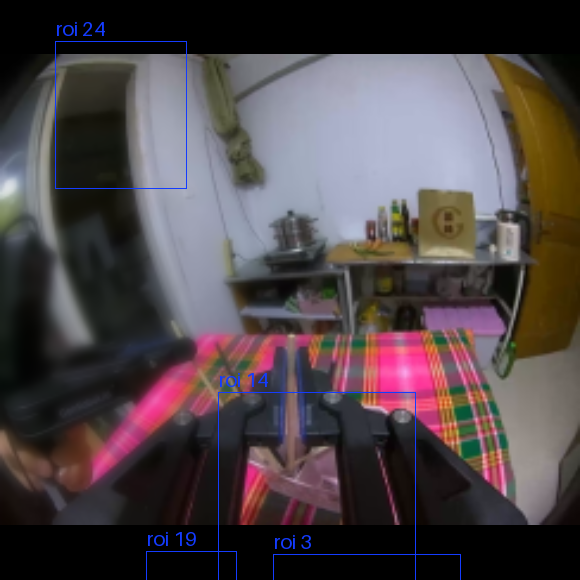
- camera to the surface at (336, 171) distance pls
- 1.26 meters.
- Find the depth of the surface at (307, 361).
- 0.10 meters.
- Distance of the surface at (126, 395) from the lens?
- 0.08 meters.
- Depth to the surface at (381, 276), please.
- 1.31 meters.
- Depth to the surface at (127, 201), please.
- 2.15 meters.
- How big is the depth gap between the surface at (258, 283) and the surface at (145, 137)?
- 0.70 meters.
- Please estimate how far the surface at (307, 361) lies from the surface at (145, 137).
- 1.36 meters.
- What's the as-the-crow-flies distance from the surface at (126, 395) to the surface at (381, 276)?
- 1.41 meters.
